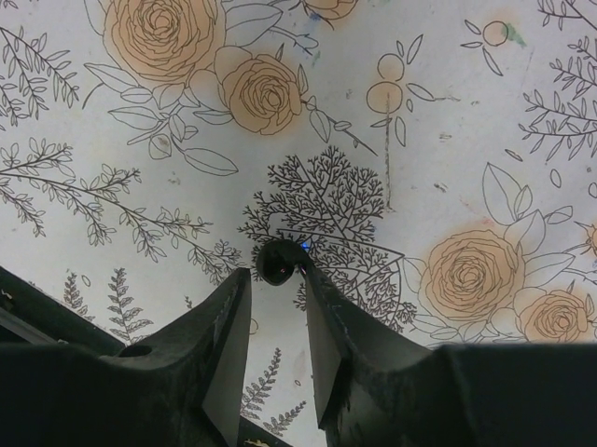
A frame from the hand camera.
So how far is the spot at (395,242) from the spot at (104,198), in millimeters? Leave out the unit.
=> 112
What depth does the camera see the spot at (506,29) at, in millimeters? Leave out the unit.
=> 140
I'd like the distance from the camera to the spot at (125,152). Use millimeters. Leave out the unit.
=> 145
